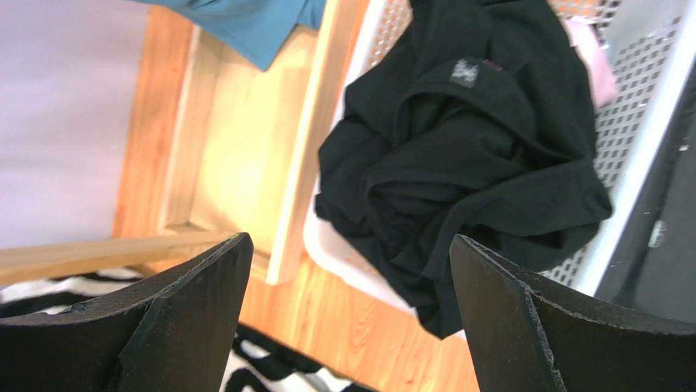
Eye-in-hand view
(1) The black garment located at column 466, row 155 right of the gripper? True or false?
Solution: true
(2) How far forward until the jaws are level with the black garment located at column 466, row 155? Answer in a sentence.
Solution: The forward distance from the fingertips along the gripper's pointing direction to the black garment located at column 466, row 155 is 10.3 centimetres.
